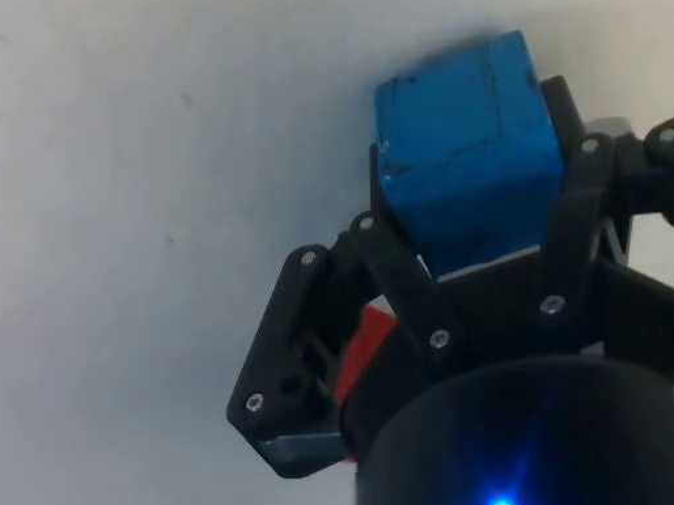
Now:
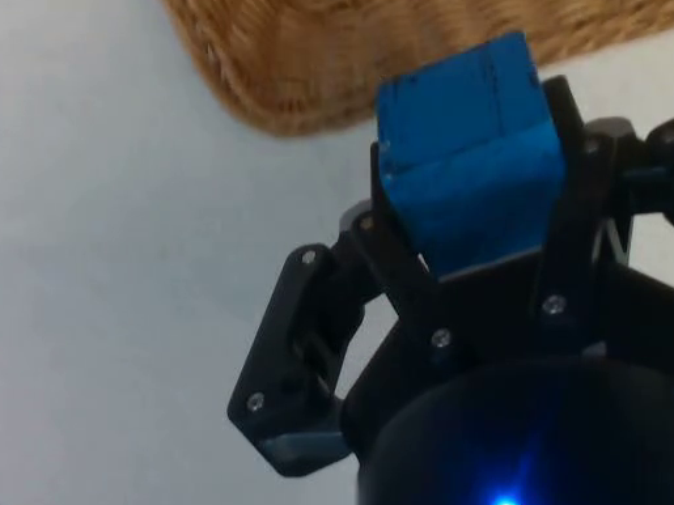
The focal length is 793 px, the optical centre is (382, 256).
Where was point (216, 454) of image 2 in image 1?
[106, 455]
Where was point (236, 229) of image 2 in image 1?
[57, 115]
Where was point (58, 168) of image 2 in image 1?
out of view
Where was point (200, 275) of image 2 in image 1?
[18, 196]
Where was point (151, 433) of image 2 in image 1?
[5, 430]
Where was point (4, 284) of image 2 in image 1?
out of view
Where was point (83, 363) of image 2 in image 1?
out of view
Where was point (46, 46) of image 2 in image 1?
out of view
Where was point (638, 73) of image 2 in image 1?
out of view
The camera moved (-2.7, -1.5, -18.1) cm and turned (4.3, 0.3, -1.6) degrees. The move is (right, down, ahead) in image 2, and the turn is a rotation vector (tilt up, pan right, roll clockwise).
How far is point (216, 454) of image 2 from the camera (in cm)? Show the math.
Match in image 1: (106, 455)
Lens distortion: small
Corrected for the turn = (106, 455) rotated by (-4.3, -0.3, 1.6) degrees = (89, 512)
Parallax in x = 89 − 216 = -127 px
Pixels from centre = 89 − 382 = -293 px
Depth = (focal length × move right − pixels from centre × move ahead) / parallax = (793 × (-2.7) − (-293) × (-18.1)) / (-127) = (-2141.1 − 5303.3) / (-127) = -7444.4 / (-127) = 58.6 cm
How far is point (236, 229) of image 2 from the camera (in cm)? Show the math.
Match in image 1: (57, 115)
Lens distortion: small
Corrected for the turn = (57, 115) rotated by (-4.3, -0.3, 1.6) degrees = (59, 167)
Parallax in x = 59 − 236 = -177 px
Pixels from centre = 59 − 382 = -323 px
Depth = (focal length × move right − pixels from centre × move ahead) / parallax = (793 × (-2.7) − (-323) × (-18.1)) / (-177) = (-2141.1 − 5846.3) / (-177) = -7987.4 / (-177) = 45.1 cm
